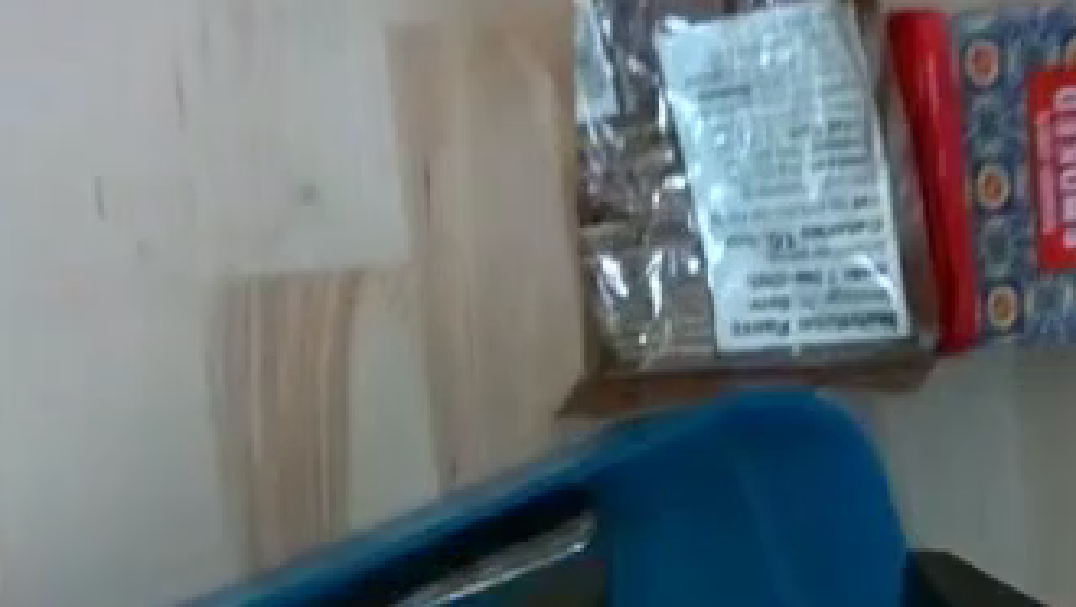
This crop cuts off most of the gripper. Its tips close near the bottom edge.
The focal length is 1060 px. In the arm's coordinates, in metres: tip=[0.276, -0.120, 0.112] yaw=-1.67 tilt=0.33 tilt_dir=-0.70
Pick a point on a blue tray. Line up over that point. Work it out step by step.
Blue tray: at (735, 491)
Spot straight below the gripper: (612, 456)
Offset right in the image: about 0.027 m
Offset up in the image: about -0.008 m
Image right, in the arm's axes = (cos(yaw), sin(yaw)) = (cos(-1.67), sin(-1.67)) = (-0.099, -0.995)
Image up, in the arm's axes = (-sin(yaw), cos(yaw)) = (0.995, -0.099)
Move = offset right * image right + offset up * image up = 0.027 * (-0.099, -0.995) + (-0.008) * (0.995, -0.099) = (-0.011, -0.026) m
Target = tip + move = (0.276, -0.120) + (-0.011, -0.026) = (0.265, -0.146) m
Length of the move = sqrt((-0.011)^2 + (-0.026)^2) = 0.028 m
Already lined up (within 0.02 m)? 0.028 >= 0.02, so no
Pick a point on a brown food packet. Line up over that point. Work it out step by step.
Brown food packet: at (748, 190)
Spot straight below the gripper: (612, 456)
Offset right in the image: about 0.021 m
Offset up in the image: about 0.052 m
Image right, in the arm's axes = (cos(yaw), sin(yaw)) = (cos(-1.67), sin(-1.67)) = (-0.099, -0.995)
Image up, in the arm's axes = (-sin(yaw), cos(yaw)) = (0.995, -0.099)
Move = offset right * image right + offset up * image up = 0.021 * (-0.099, -0.995) + 0.052 * (0.995, -0.099) = (0.050, -0.026) m
Target = tip + move = (0.276, -0.120) + (0.050, -0.026) = (0.326, -0.146) m
Length of the move = sqrt(0.050^2 + (-0.026)^2) = 0.056 m
Already lined up (within 0.02 m)? 0.056 >= 0.02, so no
